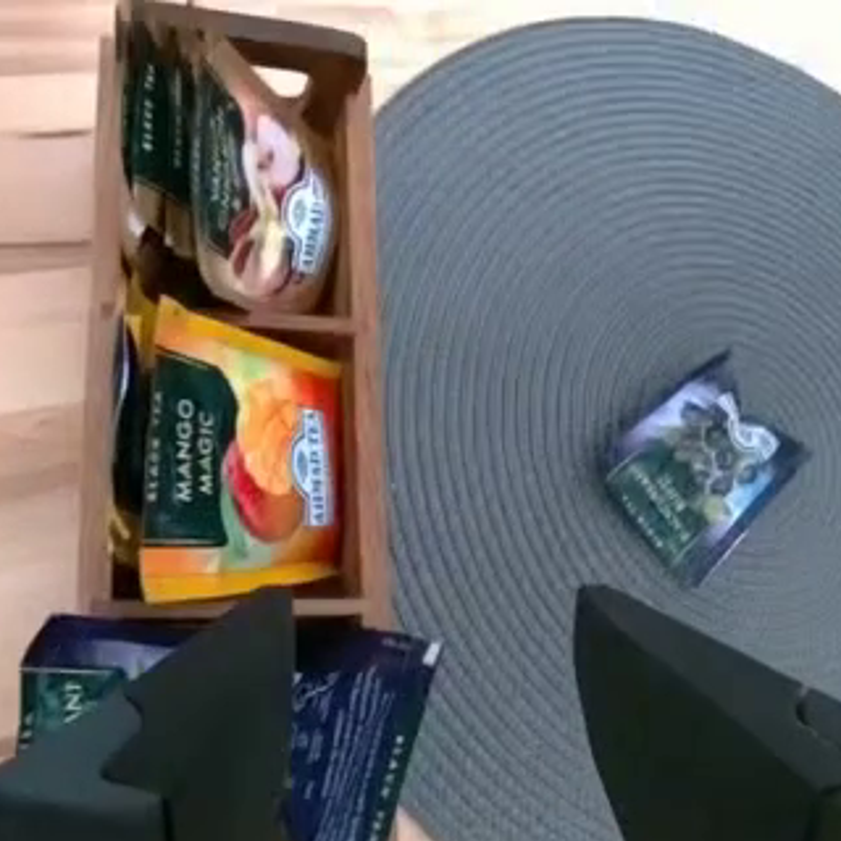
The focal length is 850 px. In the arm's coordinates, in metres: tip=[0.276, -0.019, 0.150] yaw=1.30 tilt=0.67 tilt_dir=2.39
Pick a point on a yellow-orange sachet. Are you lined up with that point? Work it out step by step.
Yellow-orange sachet: at (237, 453)
Spot straight below the gripper: (211, 659)
Offset right in the picture: about -0.007 m (measured in the arm's xy plane; from this camera angle, the point appears right of the landing spot)
Offset up in the picture: about 0.048 m
Picture right, in the arm's axes = (cos(yaw), sin(yaw)) = (cos(1.30), sin(1.30)) = (0.267, 0.964)
Picture up, in the arm's axes = (-sin(yaw), cos(yaw)) = (-0.964, 0.267)
Move = offset right * picture right + offset up * picture up = -0.007 * (0.267, 0.964) + 0.048 * (-0.964, 0.267) = (-0.048, 0.006) m
Target = tip + move = (0.276, -0.019) + (-0.048, 0.006) = (0.228, -0.013) m
Length of the move = sqrt((-0.048)^2 + 0.006^2) = 0.048 m
Lined up (within 0.02 m)? 0.048 >= 0.02, so no
